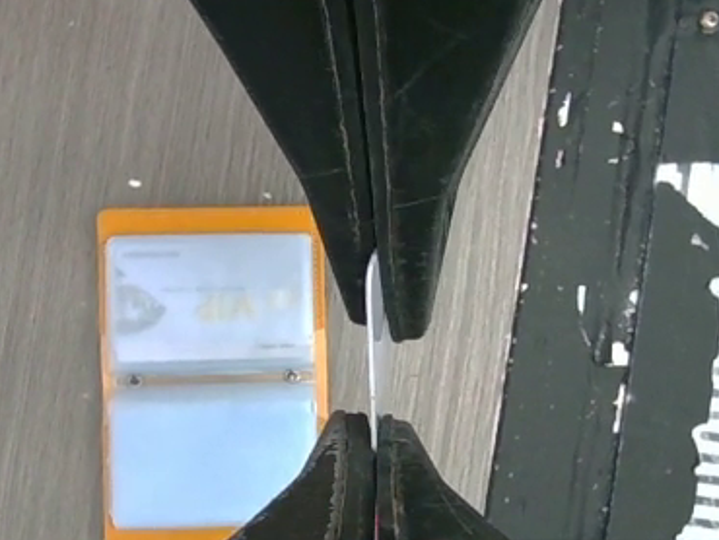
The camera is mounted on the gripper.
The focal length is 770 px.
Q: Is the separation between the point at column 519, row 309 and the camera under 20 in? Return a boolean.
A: True
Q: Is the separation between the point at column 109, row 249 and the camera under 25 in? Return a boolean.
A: True
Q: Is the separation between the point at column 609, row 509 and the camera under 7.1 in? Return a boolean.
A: False
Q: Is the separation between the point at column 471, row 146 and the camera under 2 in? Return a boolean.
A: False
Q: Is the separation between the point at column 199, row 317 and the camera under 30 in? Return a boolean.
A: True
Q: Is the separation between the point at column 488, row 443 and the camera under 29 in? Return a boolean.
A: True
